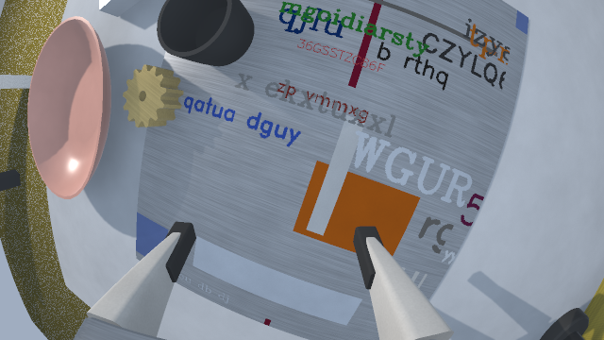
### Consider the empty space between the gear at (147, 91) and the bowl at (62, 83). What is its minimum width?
About 0.014 m.

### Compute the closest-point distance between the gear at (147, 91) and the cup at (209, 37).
About 0.022 m.

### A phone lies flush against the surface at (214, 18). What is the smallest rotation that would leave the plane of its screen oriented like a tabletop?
About 1 degree.

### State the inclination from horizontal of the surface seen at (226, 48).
About 88 degrees.

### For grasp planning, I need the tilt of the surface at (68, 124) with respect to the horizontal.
About 2 degrees.

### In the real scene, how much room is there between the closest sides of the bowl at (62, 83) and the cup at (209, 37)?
About 0.066 m.

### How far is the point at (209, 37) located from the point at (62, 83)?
About 0.216 m.

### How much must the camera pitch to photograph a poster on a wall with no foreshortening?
About 76 degrees.

